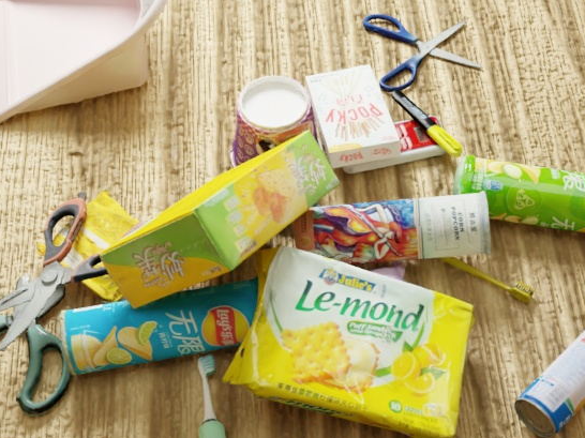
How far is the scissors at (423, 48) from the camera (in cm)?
128.4
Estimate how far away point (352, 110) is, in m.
1.179
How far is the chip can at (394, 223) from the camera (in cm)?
108.4
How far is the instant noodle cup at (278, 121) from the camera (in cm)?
115.1
